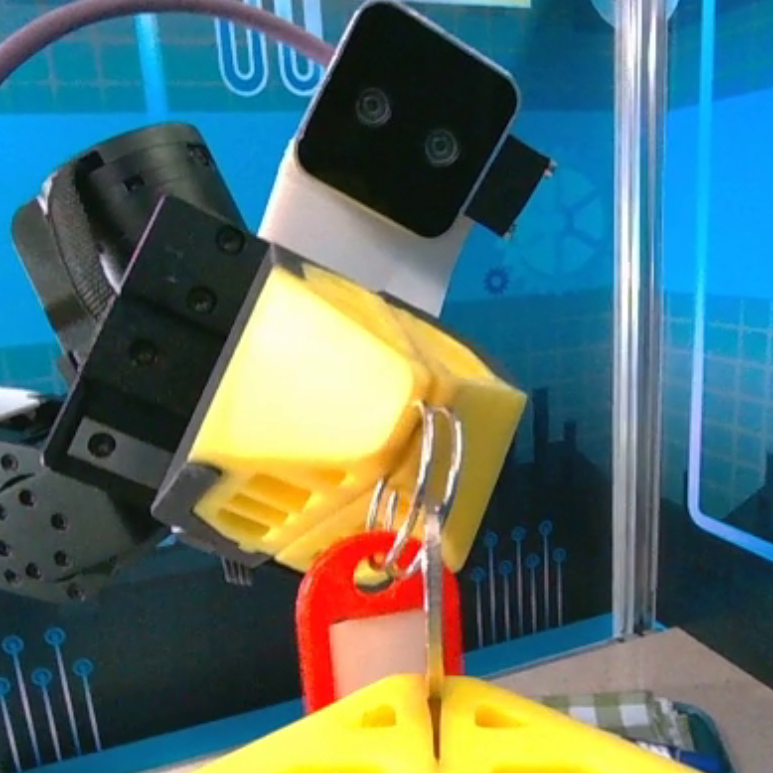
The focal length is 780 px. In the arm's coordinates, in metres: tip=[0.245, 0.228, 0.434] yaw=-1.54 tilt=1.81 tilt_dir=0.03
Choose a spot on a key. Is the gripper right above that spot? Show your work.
Key: at (436, 630)
Where the gripper would land: (439, 718)
Gap right in the picture ≈ 0.000 m
Gap up in the picture ≈ -0.003 m
Picture right, in the arm's axes = (cos(yaw), sin(yaw)) = (cos(-1.54), sin(-1.54)) = (0.031, -1.000)
Picture up, in the arm's axes = (-sin(yaw), cos(yaw)) = (1.000, 0.031)
Move = gap right · picture right + gap up · picture up = 0.000 · (0.031, -1.000) + (-0.003) · (1.000, 0.031) = (-0.003, 0.000) m
Goal = tip + move = (0.245, 0.228) + (-0.003, 0.000) = (0.242, 0.228) m
Length of the move = √((-0.003)² + 0.000²) = 0.003 m
Lined up (within 0.02 m)? 0.003 < 0.02, so yes
